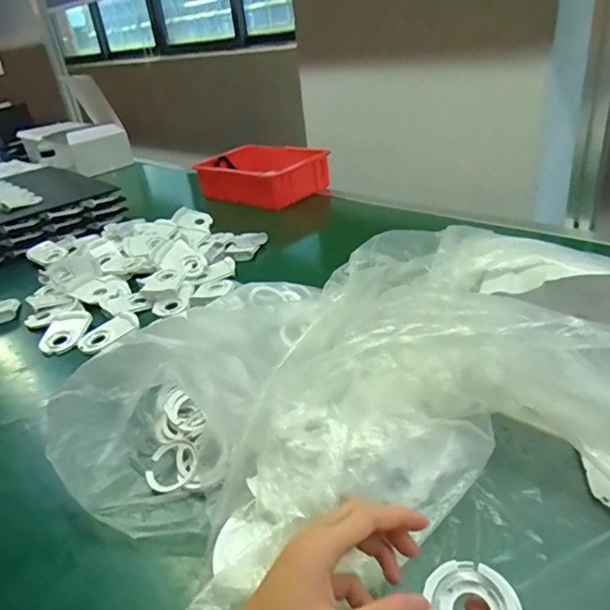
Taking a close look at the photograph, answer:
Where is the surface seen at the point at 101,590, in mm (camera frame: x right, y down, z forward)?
(-155, 217, 389)

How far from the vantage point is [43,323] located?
0.786 meters

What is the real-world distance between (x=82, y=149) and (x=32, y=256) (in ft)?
2.821

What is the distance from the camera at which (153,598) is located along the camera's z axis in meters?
0.377

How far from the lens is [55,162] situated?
174.1 cm

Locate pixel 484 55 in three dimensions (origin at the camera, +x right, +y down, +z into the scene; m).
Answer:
(0.719, -0.998, 2.045)

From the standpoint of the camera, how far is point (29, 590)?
0.395 m

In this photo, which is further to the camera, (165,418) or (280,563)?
(165,418)

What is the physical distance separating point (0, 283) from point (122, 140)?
97.0cm

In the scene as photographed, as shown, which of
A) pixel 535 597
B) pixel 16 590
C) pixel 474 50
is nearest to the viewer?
pixel 535 597

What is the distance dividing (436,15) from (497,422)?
188.2 cm

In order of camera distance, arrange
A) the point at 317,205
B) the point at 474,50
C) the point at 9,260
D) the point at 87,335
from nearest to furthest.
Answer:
the point at 87,335
the point at 9,260
the point at 317,205
the point at 474,50

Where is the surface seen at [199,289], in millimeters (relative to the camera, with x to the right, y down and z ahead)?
(-173, -25, 837)

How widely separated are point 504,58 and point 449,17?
30.8cm

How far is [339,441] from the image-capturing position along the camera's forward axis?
0.413 metres

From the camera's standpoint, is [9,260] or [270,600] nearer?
[270,600]

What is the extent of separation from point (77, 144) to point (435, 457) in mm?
1698

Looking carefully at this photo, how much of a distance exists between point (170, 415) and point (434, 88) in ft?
6.266

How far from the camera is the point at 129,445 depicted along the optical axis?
51.6cm

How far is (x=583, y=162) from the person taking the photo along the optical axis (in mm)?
823

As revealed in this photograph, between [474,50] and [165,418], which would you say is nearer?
[165,418]

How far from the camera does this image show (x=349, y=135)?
2008 millimetres

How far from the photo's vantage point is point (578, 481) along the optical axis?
0.424 m
